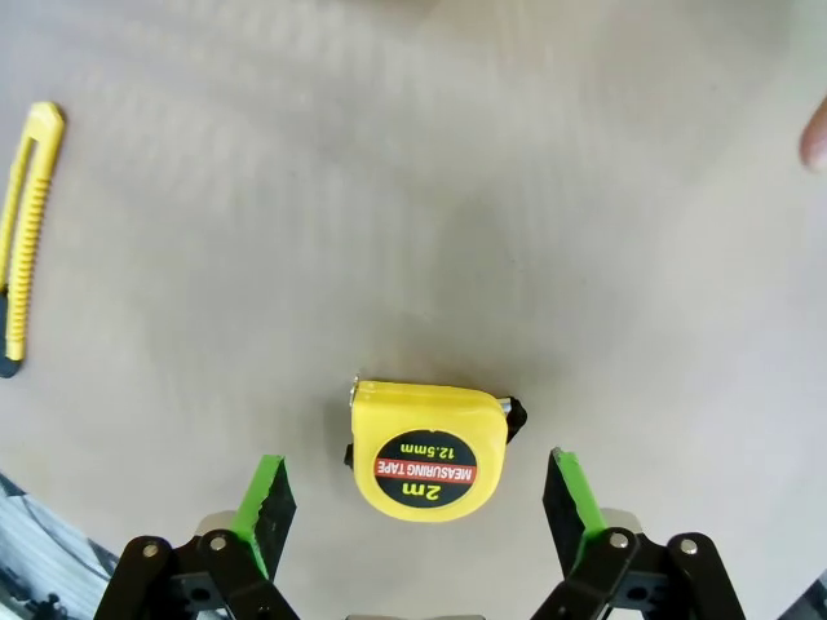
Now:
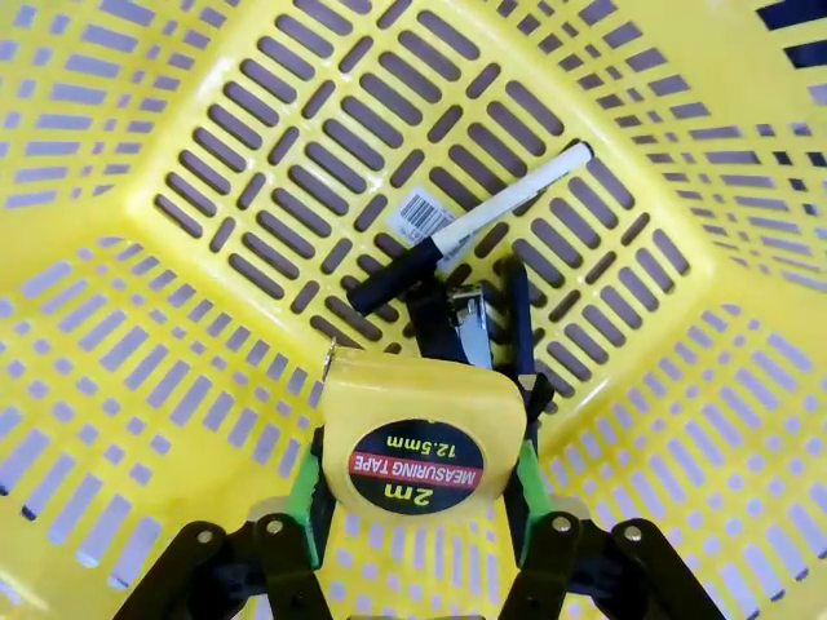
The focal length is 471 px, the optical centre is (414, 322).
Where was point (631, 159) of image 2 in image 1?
out of view
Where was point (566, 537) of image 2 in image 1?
on the gripper
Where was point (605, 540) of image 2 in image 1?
on the gripper
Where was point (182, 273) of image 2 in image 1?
out of view
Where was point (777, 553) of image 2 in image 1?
out of view
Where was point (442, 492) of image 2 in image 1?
moved
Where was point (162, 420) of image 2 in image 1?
out of view
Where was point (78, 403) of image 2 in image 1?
out of view
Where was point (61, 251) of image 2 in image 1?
out of view
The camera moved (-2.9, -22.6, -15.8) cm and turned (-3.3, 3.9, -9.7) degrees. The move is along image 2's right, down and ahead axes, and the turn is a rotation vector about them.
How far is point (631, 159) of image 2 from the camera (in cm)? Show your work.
In image 1: out of view, so can't triangulate
Estimated depth ≈ 20.5 cm
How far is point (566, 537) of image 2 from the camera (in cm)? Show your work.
In image 1: it moves with the camera, so can't triangulate
Estimated depth ≈ 9.3 cm
